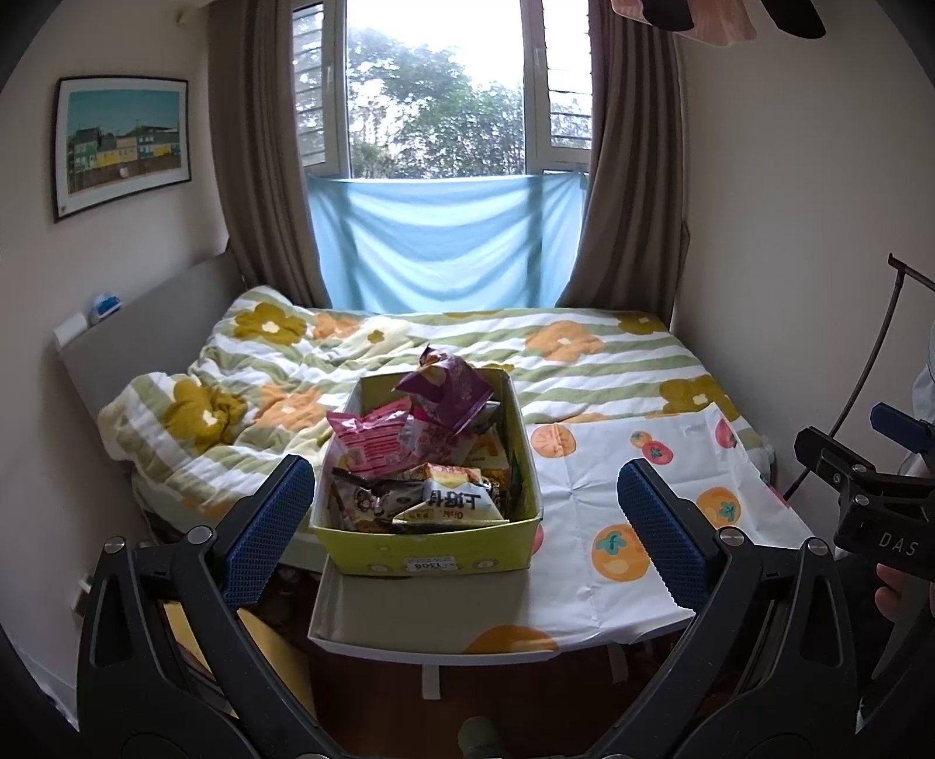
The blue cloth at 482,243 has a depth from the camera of 160.5 cm.
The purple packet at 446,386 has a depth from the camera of 49.4 cm.
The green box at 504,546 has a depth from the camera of 34.8 cm.
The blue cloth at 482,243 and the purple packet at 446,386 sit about 125.6 cm from each other.
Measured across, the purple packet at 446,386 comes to 10.7 cm.
